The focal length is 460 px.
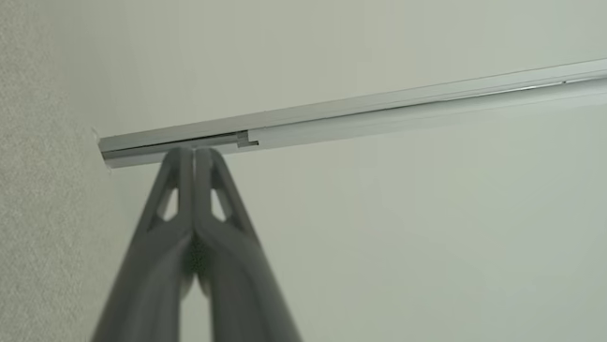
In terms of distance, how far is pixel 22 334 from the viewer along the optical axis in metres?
0.237

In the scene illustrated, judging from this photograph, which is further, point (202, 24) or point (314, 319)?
point (314, 319)

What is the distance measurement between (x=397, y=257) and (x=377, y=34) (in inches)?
17.26

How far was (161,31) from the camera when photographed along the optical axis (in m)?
0.647

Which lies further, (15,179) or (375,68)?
(375,68)

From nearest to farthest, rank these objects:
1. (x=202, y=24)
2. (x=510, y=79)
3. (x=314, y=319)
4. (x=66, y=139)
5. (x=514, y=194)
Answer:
(x=66, y=139)
(x=202, y=24)
(x=510, y=79)
(x=514, y=194)
(x=314, y=319)

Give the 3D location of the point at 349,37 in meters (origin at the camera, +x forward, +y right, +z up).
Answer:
(0.695, 0.069, 0.201)

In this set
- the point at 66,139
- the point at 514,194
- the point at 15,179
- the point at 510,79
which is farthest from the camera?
the point at 514,194

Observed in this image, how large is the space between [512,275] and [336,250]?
13.15 inches

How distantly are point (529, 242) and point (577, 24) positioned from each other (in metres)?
0.398

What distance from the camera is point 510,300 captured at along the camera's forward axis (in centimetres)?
99.4

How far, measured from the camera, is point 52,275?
0.278 meters

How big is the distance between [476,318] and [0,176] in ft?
3.234

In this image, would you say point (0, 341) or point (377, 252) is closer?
point (0, 341)

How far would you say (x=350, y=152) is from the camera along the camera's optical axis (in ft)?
2.638

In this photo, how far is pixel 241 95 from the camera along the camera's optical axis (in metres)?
0.722

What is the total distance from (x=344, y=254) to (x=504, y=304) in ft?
1.097

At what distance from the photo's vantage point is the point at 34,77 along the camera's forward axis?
0.961 feet

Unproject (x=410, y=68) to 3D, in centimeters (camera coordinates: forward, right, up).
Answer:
(73.5, 16.1, 15.9)

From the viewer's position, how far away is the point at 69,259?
305 mm

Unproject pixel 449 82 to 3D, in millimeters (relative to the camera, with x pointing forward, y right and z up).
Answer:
(754, 221, 139)

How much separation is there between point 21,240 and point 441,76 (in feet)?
2.144

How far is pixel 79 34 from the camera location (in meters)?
0.627
